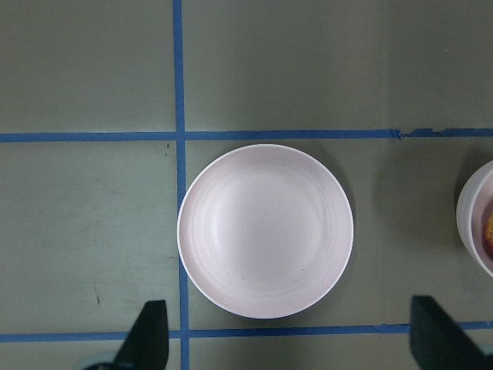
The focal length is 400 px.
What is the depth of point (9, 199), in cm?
46.3
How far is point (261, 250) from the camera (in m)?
0.47
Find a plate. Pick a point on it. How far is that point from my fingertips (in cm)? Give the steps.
Where the fingertips would meet: pixel (285, 308), depth ≈ 16.0 cm
Plate: pixel (265, 229), depth ≈ 47.2 cm
Ahead = object depth − fingertip depth = 47.2 − 16.0 = 31.2 cm
Right of the fingertips ≈ -0.1 cm
Down from the fingertips ≈ 2.1 cm
Total distance = √(ahead² + right² + down²) = √(31.2² + (-0.1)² + 2.1²) = 31.3 cm
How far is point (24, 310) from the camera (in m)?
0.47
